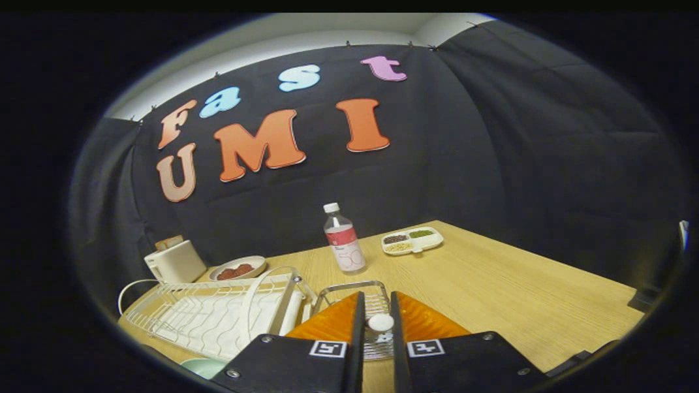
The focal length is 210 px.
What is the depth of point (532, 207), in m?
0.640
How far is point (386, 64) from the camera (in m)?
0.620
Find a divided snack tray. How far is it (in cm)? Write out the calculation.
Location: (410, 244)
Endpoints: (382, 247), (441, 235)
Size in pixels = √((441 − 382)² + (247 − 235)²) = 60 px
Actual size ≈ 16.4 cm
Depth = focal length × actual size ÷ size in pixels = 210 × 16.4 ÷ 60 = 57.4 cm
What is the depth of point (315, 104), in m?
0.619
